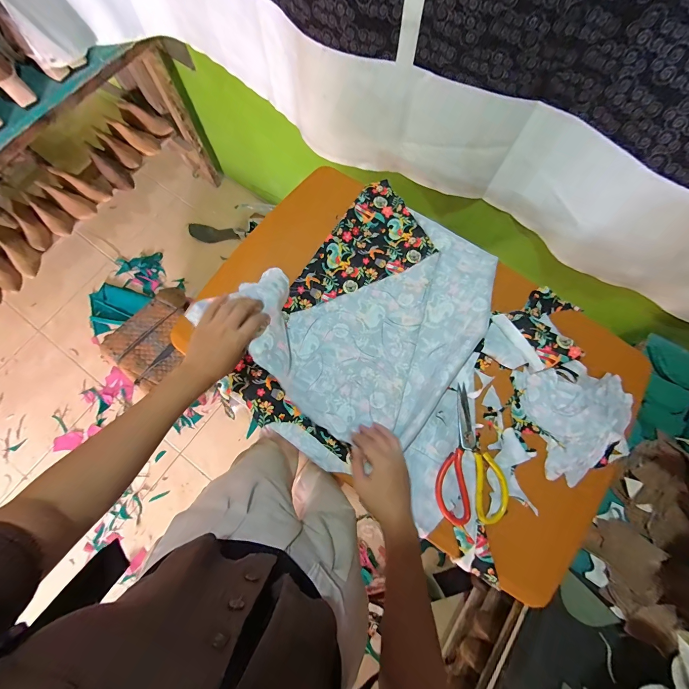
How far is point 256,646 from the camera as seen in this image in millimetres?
216

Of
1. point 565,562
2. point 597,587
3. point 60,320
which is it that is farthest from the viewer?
point 60,320

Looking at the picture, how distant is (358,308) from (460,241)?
0.785 ft

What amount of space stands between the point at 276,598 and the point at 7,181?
6.222 feet

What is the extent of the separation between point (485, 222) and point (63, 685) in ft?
3.215

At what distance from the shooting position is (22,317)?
125.6 centimetres

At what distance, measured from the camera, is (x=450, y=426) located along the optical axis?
513mm

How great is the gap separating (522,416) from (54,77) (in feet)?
4.248

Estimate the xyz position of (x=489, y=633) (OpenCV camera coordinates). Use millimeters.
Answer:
(310, 616, 663)

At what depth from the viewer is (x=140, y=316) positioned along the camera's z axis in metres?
1.003

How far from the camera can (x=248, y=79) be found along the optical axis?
2.607 ft

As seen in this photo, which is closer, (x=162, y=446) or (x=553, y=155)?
(x=553, y=155)

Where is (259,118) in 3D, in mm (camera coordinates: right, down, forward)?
(-293, -784, 1078)

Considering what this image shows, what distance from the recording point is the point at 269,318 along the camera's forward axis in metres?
0.476

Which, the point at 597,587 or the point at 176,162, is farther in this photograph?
the point at 176,162

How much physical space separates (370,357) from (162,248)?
4.001 ft

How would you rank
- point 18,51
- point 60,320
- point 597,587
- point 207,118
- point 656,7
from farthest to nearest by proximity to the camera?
point 60,320, point 207,118, point 18,51, point 597,587, point 656,7

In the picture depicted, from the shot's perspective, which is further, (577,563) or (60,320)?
(60,320)

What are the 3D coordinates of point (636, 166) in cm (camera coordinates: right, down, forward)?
(46.6, -28.4, 49.7)

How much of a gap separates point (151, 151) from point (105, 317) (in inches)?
26.29

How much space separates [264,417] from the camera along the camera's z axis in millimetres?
511

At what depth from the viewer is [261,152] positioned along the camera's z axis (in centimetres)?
120.6

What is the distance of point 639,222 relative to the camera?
54.4 cm
